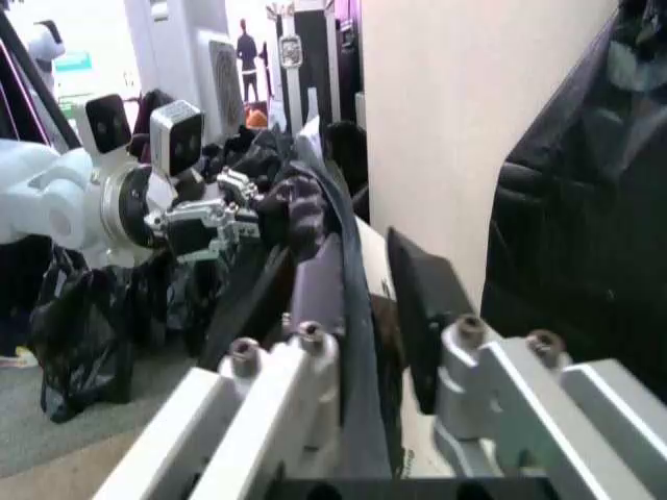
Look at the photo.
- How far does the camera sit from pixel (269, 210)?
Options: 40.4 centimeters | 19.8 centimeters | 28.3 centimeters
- 28.3 centimeters
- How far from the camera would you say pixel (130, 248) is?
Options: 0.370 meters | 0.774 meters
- 0.370 meters
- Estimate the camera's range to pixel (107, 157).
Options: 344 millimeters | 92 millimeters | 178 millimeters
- 344 millimeters
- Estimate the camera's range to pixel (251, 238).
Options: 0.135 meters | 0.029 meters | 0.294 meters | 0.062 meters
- 0.294 meters
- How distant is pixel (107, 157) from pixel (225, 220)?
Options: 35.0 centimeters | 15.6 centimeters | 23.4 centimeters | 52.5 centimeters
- 15.6 centimeters
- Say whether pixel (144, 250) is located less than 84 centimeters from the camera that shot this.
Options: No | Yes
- Yes
